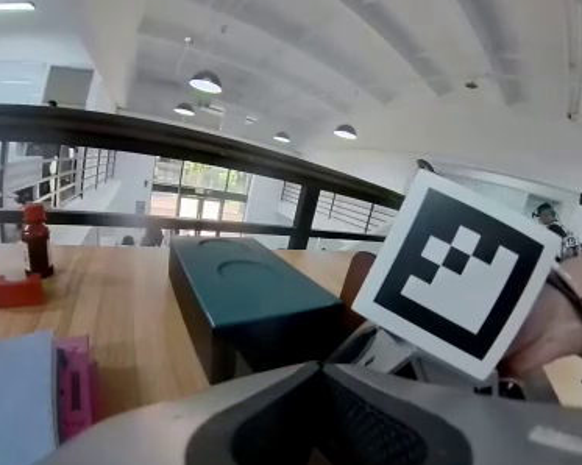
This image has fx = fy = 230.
* **the surface at (251, 228) farther than the surface at (139, 331) by:** 52.9 cm
